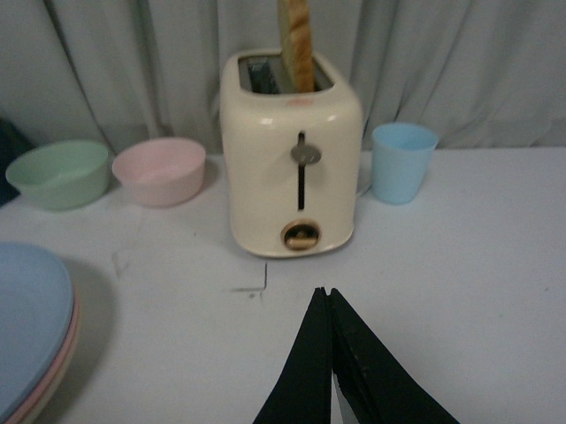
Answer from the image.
Q1. Point (470,410) and point (474,178): which of them is farther from the lens?
A1. point (474,178)

Q2. I'd like the distance from the camera to point (393,171). [mm] Leave out the unit.
A2. 419

Q3. Point (142,186) and point (150,388): distance? [mm] Leave out the unit.
A3. 235

Q4. Tell me how far into the scene point (114,312) sits, measured from the camera. [mm] Leave out the unit.
A4. 322

Q5. Distance between point (42,255) and point (470,410) please
[mm] Leave out the unit.
A5. 384

Q6. Which object has the greater depth, point (42,255) or point (150,388)?
A6. point (42,255)

